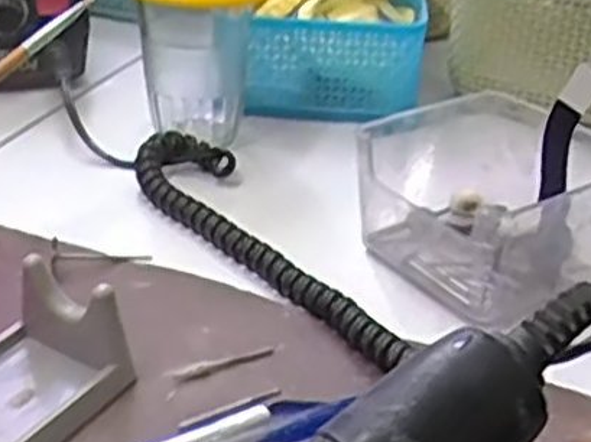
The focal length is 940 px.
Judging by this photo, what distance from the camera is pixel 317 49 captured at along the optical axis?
22.09 inches

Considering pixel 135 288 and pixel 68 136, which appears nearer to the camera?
pixel 135 288

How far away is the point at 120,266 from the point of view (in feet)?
1.395

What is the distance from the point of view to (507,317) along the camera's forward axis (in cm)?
39.9

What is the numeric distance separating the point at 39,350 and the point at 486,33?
1.131 ft

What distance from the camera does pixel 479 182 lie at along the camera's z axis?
0.483 m

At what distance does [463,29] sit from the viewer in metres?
0.591

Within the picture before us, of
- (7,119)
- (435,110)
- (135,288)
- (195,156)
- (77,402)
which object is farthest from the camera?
(7,119)

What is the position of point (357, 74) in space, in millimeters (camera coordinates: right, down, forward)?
(37, -88, 567)

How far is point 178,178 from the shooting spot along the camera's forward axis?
509 mm

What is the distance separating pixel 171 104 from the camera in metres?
0.513

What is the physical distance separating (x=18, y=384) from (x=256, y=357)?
9.2 cm

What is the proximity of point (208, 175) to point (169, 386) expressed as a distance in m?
0.177

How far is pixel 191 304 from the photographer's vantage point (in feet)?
1.326

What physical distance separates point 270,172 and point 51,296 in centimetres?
19.2

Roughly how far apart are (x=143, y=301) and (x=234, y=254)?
0.054 metres

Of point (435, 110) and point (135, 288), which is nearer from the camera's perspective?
point (135, 288)

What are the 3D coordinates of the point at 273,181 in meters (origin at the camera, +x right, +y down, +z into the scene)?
(-0.012, -0.022, 0.515)

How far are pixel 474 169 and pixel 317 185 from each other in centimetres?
8.2

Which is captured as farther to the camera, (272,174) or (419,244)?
(272,174)

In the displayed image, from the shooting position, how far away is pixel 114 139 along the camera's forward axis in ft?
1.872

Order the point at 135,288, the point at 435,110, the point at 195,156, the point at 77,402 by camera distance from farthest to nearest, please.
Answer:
the point at 195,156 → the point at 435,110 → the point at 135,288 → the point at 77,402

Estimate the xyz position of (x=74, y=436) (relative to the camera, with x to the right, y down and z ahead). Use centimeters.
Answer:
(-7.8, 7.6, 33.0)
